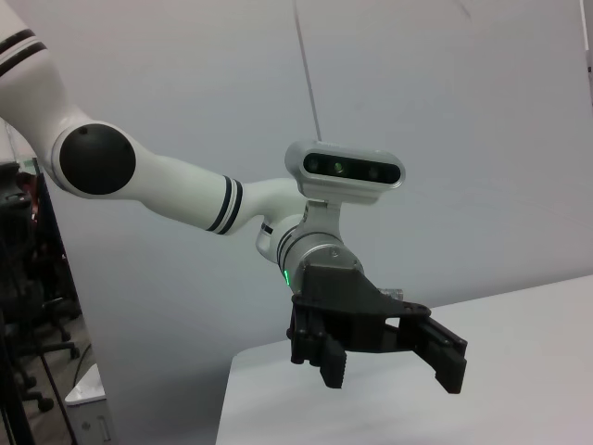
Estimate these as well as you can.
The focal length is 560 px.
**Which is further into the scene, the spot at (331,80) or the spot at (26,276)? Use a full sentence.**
Of the spot at (331,80) and the spot at (26,276), the one with the larger depth is the spot at (26,276).

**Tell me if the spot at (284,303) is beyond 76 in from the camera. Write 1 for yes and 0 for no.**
0

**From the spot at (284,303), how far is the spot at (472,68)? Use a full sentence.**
The real-world distance between the spot at (284,303) and the spot at (472,68) is approximately 18.8 in.

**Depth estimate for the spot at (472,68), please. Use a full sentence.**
The picture puts the spot at (472,68) at a depth of 34.6 in.

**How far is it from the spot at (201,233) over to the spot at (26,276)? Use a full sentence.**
In the real scene, the spot at (201,233) and the spot at (26,276) are separated by 135.1 in, point to point.

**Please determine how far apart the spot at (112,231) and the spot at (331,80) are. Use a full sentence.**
A string stretched from the spot at (112,231) to the spot at (331,80) would measure 16.3 in.

